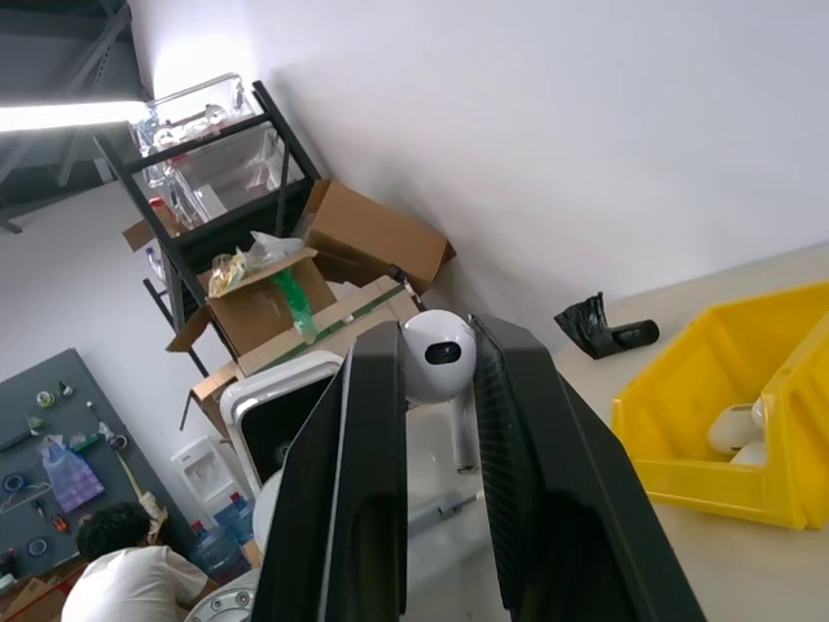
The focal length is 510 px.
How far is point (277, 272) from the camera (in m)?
1.052
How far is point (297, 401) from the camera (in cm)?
18.1
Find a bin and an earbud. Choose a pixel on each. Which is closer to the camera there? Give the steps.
Bin: at (687, 415), depth ≈ 40.0 cm
Earbud: at (435, 357), depth ≈ 9.6 cm
Comparison: 9.6 < 40.0
Closer: earbud
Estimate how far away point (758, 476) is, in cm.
28.5
